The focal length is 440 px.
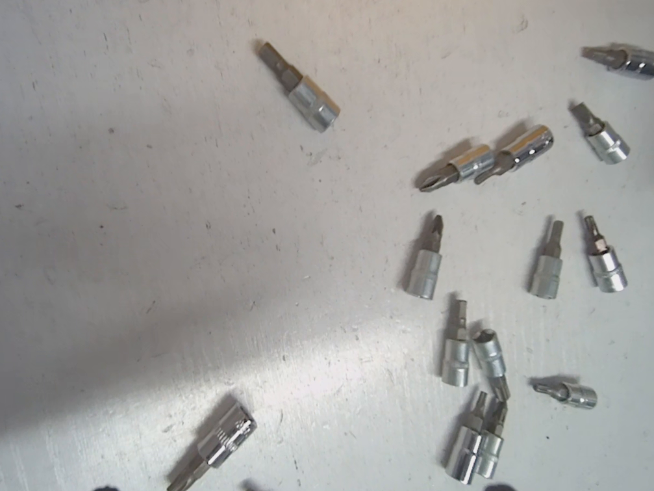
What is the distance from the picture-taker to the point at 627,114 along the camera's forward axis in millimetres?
246

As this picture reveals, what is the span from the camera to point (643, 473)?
275mm

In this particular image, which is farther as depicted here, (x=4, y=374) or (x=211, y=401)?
(x=211, y=401)

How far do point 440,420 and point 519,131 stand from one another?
0.423 feet

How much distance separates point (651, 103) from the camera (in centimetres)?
25.3

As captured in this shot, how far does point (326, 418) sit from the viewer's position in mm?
183

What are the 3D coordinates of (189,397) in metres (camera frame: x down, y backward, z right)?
(0.052, -0.156, -0.051)

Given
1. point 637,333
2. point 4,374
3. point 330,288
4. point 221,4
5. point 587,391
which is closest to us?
point 4,374

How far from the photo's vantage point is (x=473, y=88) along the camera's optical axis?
0.663 ft

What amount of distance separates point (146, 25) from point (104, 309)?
0.299 ft

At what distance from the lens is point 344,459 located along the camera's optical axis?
18.8 centimetres

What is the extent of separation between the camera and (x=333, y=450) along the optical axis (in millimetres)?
185

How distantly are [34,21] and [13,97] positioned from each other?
0.076ft

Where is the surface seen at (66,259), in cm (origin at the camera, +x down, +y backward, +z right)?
(0.5, -13.3, -8.6)

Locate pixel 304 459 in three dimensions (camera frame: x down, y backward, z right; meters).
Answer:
(0.082, -0.180, -0.010)

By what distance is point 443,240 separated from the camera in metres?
0.202

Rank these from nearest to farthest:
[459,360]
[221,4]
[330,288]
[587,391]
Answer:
[221,4] < [330,288] < [459,360] < [587,391]

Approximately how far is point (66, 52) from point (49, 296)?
0.074m

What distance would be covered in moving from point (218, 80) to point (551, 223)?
0.170 m

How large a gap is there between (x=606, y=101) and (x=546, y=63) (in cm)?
4.3

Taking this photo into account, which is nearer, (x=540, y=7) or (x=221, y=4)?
(x=221, y=4)

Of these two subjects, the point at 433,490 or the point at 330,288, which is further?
the point at 433,490

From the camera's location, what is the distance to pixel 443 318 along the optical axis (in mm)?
205
